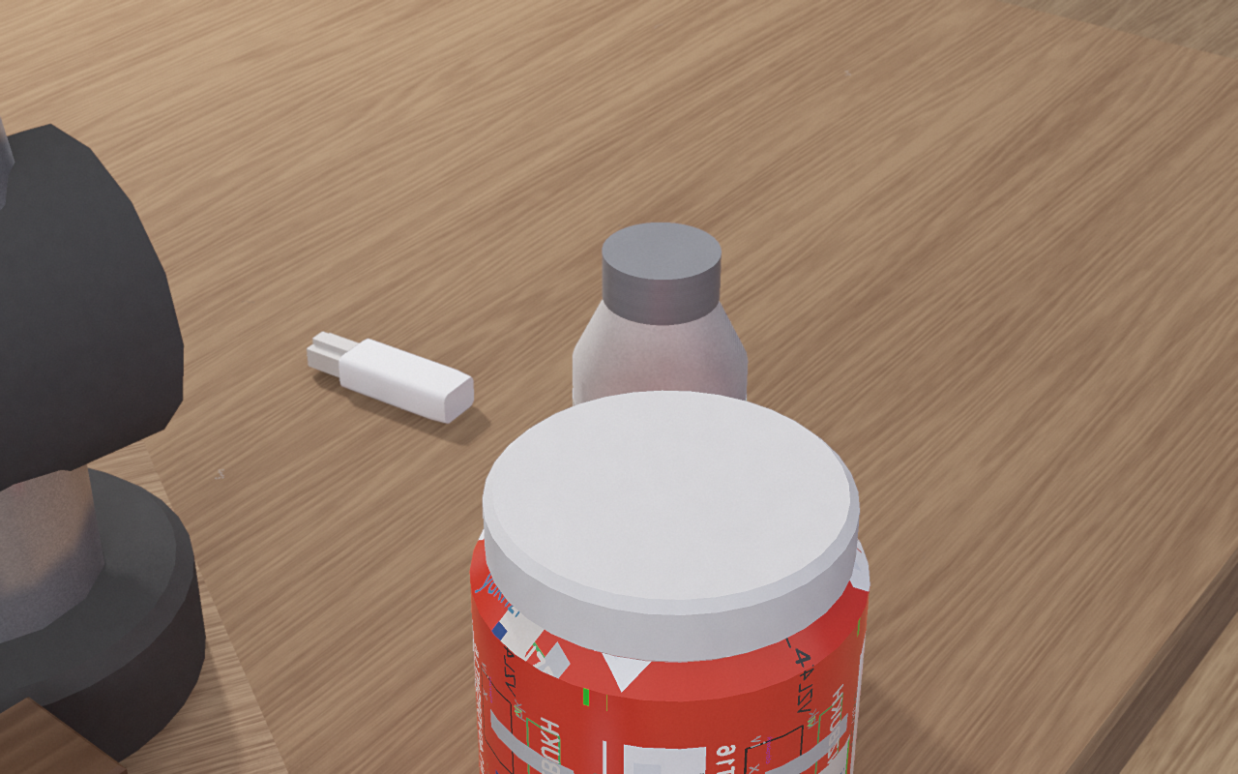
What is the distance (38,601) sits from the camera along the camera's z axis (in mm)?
468

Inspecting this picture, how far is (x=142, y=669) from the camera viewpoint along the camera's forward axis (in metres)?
0.474

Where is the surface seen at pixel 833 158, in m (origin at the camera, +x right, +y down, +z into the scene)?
(0.084, -0.090, 0.770)

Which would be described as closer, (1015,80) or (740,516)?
(740,516)

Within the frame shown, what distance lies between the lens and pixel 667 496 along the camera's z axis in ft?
1.263

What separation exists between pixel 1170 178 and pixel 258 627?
1.350 ft

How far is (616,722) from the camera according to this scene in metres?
0.369

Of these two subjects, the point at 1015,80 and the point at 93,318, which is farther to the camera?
the point at 1015,80

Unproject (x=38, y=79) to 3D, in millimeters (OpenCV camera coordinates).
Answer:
(-247, -131, 833)

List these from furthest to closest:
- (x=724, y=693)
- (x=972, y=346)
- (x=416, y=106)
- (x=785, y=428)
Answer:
(x=416, y=106) > (x=972, y=346) > (x=785, y=428) > (x=724, y=693)

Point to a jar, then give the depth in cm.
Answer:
[668,594], 35.9 cm

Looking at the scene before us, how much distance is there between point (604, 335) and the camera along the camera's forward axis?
493mm

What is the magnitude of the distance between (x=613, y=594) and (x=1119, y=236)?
0.412 meters

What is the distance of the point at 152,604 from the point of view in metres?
0.481

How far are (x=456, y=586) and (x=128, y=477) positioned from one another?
0.115 m

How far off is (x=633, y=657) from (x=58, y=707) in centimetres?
16.5

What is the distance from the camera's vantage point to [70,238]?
43.8 centimetres

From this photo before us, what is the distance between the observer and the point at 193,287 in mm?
683
